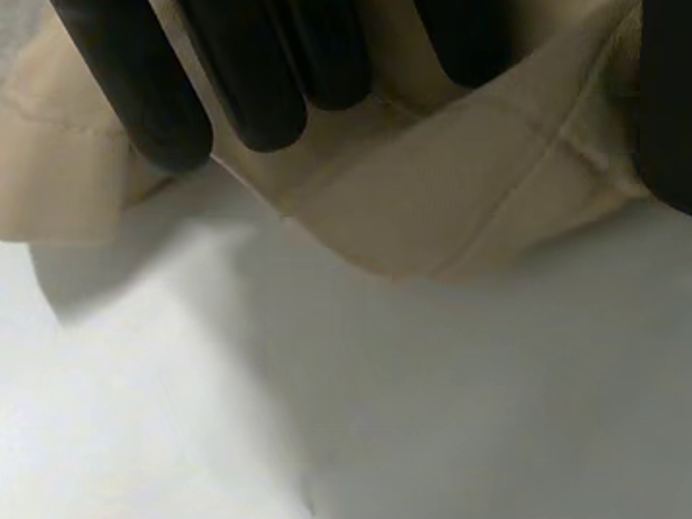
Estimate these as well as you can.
From the camera's point of view, is the spot at (190, 481) more than 27 centimeters away? Answer yes or no.
=> no
Less than 33 centimeters from the camera: is that where the spot at (92, 456) is? Answer yes or no.
=> yes
Which would the camera see as farther away: the spot at (8, 454) or the spot at (210, 448)?
=> the spot at (8, 454)
Does the camera see the spot at (183, 318) from a shorter distance than the spot at (150, 268)? Answer yes or no.
=> yes
Camera-to-spot at (92, 308) range? A rough figure will do.
=> ~21 centimeters
How far are the spot at (92, 308) and the spot at (8, 454) from each other? A rough figure will do.
=> ~4 centimeters
